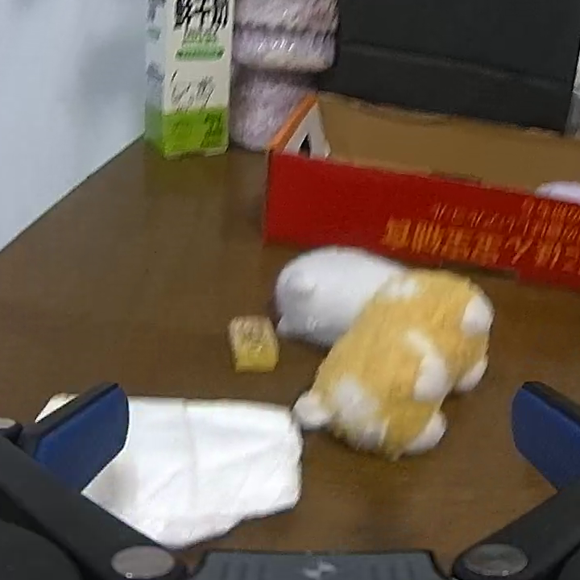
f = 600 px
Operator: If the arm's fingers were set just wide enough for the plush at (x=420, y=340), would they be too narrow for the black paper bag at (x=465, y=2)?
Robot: Yes.
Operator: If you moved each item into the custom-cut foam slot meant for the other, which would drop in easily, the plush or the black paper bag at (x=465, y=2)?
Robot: The plush.
